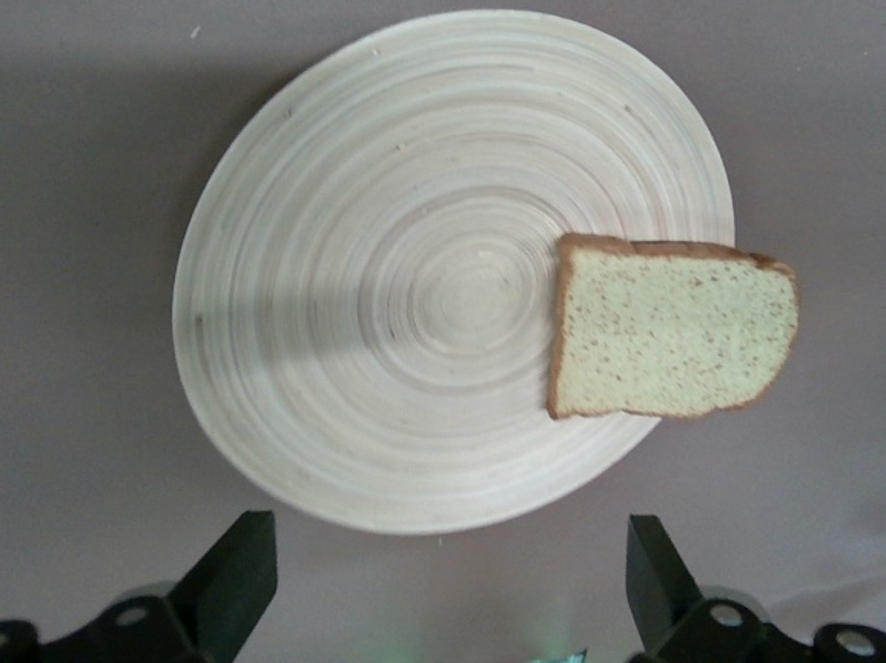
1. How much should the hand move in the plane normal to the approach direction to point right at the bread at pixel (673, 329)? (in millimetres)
Shift 115mm to the right and 30mm up.
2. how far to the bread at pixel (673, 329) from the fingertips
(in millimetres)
My estimate: 217mm.
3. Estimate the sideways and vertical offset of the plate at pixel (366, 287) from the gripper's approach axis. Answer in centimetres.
Shift 5.5cm to the left and 5.6cm up.
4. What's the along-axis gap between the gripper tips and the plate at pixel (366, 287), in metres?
Around 0.153m forward.
